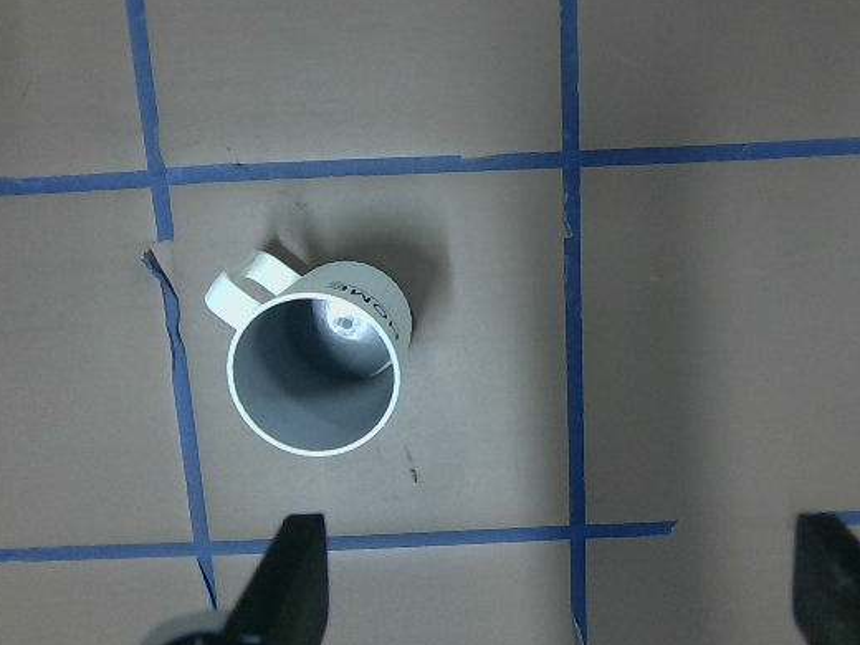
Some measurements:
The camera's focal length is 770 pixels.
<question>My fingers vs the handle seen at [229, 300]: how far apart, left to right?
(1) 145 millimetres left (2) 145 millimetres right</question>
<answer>1</answer>
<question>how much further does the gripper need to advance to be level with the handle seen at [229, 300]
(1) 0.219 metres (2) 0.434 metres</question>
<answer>1</answer>
